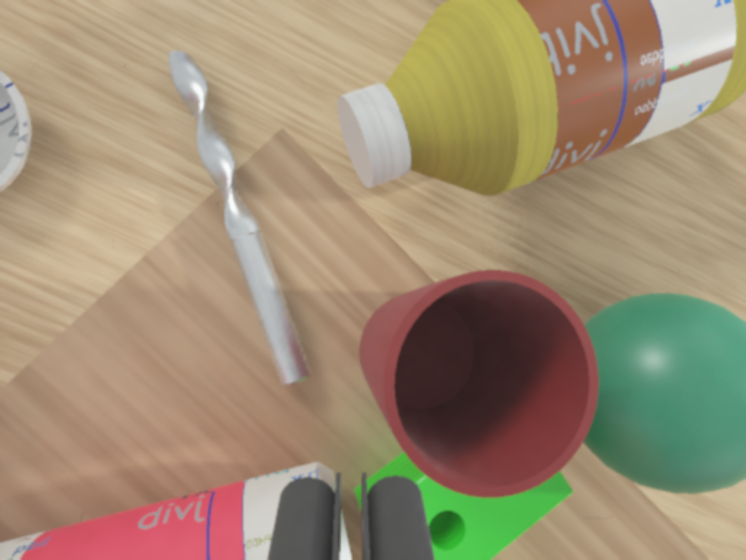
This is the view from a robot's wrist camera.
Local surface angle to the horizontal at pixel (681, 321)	51 deg
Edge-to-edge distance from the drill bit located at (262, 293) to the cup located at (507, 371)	0.7 in
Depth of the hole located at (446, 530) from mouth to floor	0.5 in
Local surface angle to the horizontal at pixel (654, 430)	48 deg
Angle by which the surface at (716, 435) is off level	23 deg
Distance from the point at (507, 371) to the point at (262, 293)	3.4 in
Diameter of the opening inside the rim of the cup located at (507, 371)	1.9 in
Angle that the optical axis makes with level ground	81 deg
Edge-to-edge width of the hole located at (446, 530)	0.5 in
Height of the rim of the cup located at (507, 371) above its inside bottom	2.8 in
